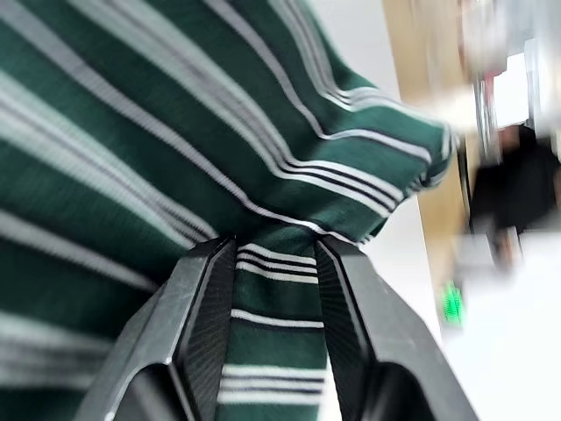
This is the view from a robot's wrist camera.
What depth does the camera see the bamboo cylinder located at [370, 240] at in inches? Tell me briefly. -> I don't see any bamboo cylinder in this image.
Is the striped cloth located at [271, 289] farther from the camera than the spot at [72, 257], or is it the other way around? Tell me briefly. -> It's the striped cloth located at [271, 289].
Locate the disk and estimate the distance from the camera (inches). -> The camera can't see the disk from here.
